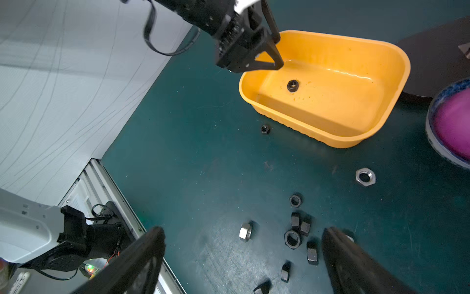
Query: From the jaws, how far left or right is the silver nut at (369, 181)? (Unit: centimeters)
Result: right 19.4 cm
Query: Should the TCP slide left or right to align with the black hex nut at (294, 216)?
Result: right
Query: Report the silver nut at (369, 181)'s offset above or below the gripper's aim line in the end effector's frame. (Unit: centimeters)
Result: down 6.9 cm
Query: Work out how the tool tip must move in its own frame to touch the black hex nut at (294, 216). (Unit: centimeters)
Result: right 8.5 cm; down 12.3 cm; forward 12.2 cm
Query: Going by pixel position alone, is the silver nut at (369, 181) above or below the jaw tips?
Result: above
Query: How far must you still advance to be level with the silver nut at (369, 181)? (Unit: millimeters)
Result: 137 mm
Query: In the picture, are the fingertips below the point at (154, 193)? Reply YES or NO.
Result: YES
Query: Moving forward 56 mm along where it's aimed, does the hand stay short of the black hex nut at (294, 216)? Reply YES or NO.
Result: YES
